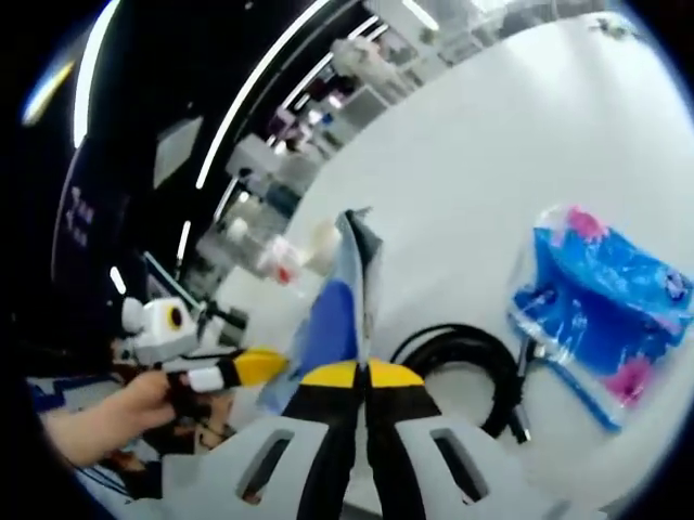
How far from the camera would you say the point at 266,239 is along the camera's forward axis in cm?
29.8

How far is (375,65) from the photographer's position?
1765 mm

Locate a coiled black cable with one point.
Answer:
(466,374)

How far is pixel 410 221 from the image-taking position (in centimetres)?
29.7

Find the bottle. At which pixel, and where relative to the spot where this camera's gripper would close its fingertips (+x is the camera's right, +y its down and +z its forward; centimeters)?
(283, 260), offset (-11.3, -5.5, 17.3)

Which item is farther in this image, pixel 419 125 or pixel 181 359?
pixel 419 125

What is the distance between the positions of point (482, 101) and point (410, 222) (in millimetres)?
323

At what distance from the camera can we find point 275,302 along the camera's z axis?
20.25 inches

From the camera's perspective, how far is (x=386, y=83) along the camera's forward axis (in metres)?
1.93

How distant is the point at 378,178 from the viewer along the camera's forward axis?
1.531 feet

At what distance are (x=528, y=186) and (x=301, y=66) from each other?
555.7cm

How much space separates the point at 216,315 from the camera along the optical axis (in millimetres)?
689

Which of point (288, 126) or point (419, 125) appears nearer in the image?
point (419, 125)

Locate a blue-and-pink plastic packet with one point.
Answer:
[607, 293]

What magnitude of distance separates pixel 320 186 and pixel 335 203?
1.111 ft

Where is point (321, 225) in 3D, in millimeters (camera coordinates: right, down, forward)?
(-48, -44, 291)

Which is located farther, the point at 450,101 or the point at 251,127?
the point at 251,127

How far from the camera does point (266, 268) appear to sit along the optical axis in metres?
0.30

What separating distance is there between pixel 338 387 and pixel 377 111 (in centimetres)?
213.2

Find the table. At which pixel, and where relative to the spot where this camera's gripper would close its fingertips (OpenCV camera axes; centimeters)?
(488, 163), offset (15.0, -17.7, 10.9)

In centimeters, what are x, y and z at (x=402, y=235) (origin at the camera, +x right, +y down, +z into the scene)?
(5.6, -3.2, 29.2)
